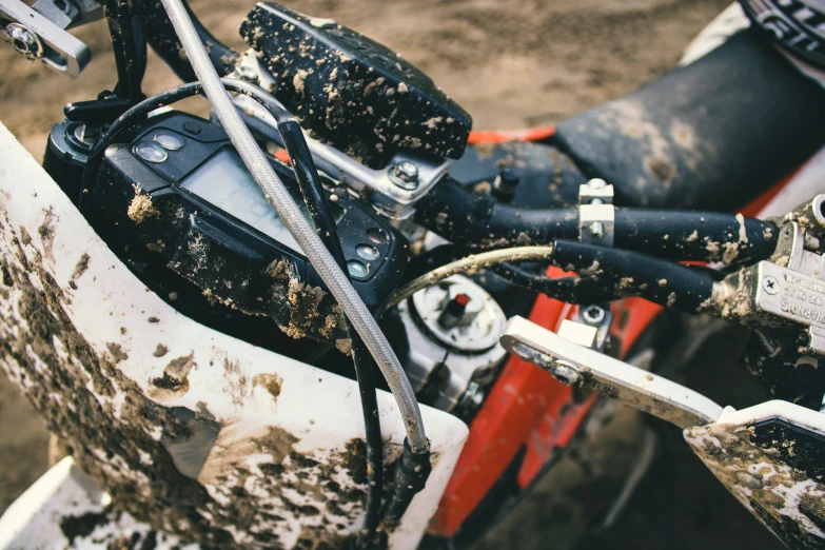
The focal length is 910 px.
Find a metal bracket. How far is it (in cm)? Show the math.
Pixel: (608, 376)
Edges: (505, 332), (715, 418)
Apparent size = √((715 − 505)² + (418 − 332)²) = 227 px
Actual size ≈ 9.8 cm
Distance from the camera = focal length × actual size / apparent size = 910 × 9.8 / 227 = 39.3 cm
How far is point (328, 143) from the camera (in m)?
0.402
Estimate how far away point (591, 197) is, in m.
0.429
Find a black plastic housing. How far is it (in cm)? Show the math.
Pixel: (230, 238)
Edges: (100, 175), (385, 301)
Apparent size = √((385 − 100)² + (301 − 175)²) = 312 px
Actual size ≈ 12.2 cm
Distance from the camera = focal length × actual size / apparent size = 910 × 12.2 / 312 = 35.6 cm
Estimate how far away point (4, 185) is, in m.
0.368
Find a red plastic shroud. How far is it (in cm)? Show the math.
Pixel: (532, 393)
Edges: (450, 535), (788, 178)
Apparent size = √((788 − 450)² + (535 − 178)²) = 492 px
Actual size ≈ 27.6 cm
Distance from the camera = focal length × actual size / apparent size = 910 × 27.6 / 492 = 51.0 cm
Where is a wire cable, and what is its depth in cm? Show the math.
Pixel: (469, 267)
Edges: (393, 294), (551, 246)
Apparent size = √((551 − 393)² + (294 − 246)²) = 165 px
Actual size ≈ 7.1 cm
Distance from the camera = focal length × actual size / apparent size = 910 × 7.1 / 165 = 39.2 cm
